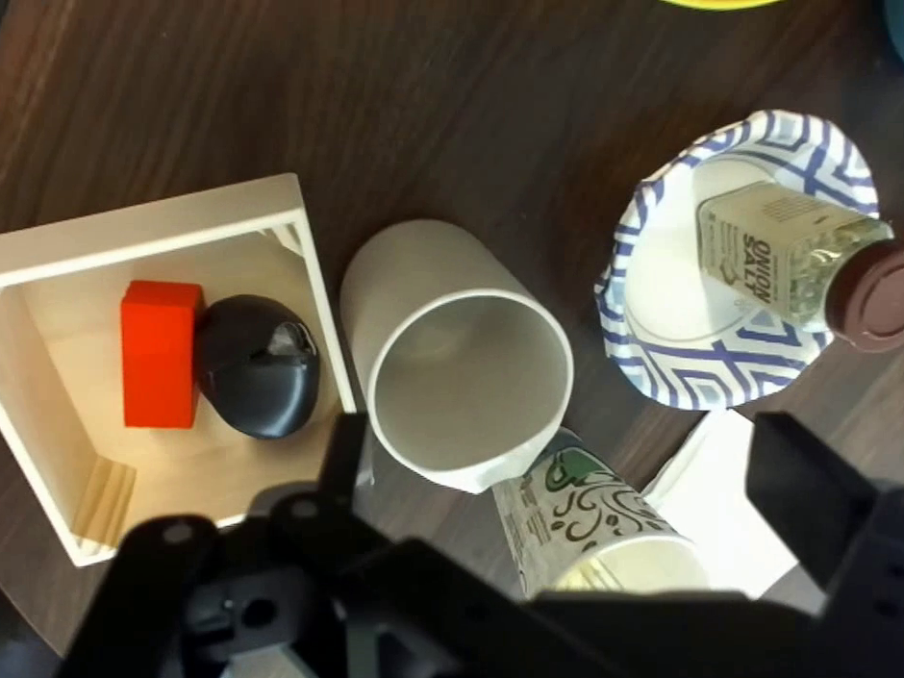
(1) From this vantage point, how far off is the paper cup (inches)? Tell me briefly.
Solution: 13.0 inches or so.
(2) Need depth of the wooden box from the camera. Give it in inches. Answer in a sentence.
Solution: I'd say 10.0 inches.
(3) How distant is the paper cup at (579, 501) from the mug at (435, 260) (inches)? Tell me briefly.
Solution: ~5.4 inches
(4) What would you say the width of the red block is (inches)? Tell me briefly.
Solution: Approximately 1.1 inches.
(5) What's the physical length of the red block (inches)? Tell me briefly.
Solution: Looks like 2.5 inches.
(6) So how far away from us is the red block in this picture (inches)? Tell me briefly.
Solution: 11.5 inches from the camera.
(7) At what distance from the camera does the jar appear (inches)? Tell me briefly.
Solution: Roughly 12.1 inches from the viewpoint.
